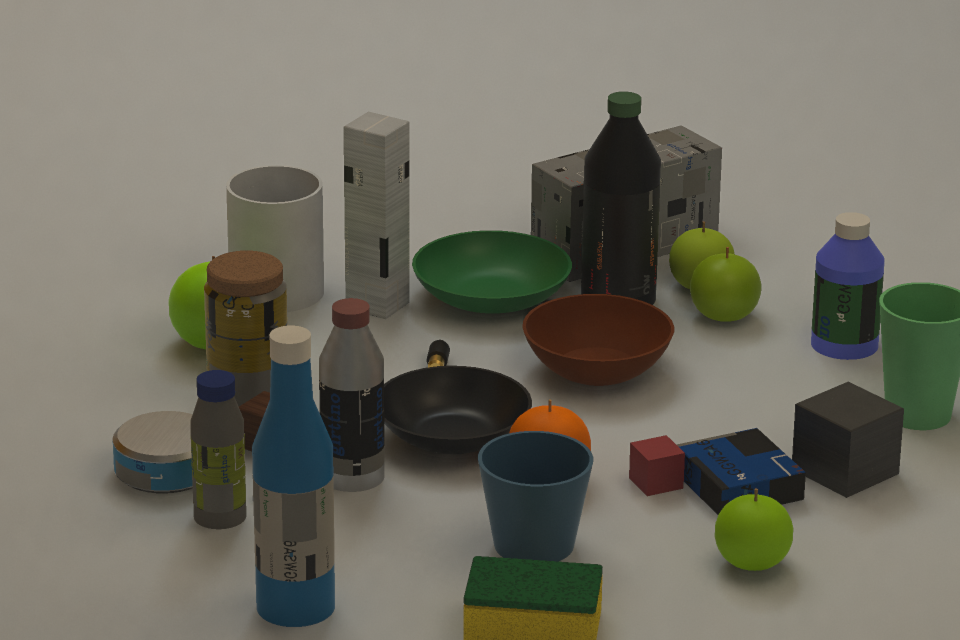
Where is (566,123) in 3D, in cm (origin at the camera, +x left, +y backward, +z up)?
(-9.0, -323.7, 20.4)

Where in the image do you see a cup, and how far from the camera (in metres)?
(921, 351), 2.596 metres

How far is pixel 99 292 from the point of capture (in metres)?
2.87

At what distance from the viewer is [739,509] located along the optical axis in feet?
7.90

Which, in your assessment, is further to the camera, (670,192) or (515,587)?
(670,192)

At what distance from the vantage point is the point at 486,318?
2824 mm

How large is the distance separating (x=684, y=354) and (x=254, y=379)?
0.39 meters

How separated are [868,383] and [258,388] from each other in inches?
20.87

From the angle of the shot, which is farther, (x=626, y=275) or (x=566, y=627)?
(x=626, y=275)

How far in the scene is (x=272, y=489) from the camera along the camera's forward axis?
2300 mm

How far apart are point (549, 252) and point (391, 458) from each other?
1.235ft

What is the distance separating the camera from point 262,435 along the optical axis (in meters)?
2.30

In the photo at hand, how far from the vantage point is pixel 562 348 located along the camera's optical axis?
9.032 feet

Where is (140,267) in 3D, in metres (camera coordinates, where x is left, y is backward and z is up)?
(0.317, -2.915, 0.049)

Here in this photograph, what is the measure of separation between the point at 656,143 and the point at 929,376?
17.64 inches

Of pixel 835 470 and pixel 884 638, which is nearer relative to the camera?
pixel 884 638

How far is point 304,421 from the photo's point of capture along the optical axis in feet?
7.50

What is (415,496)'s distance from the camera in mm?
2529

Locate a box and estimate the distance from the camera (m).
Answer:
(741, 469), 2.520 m
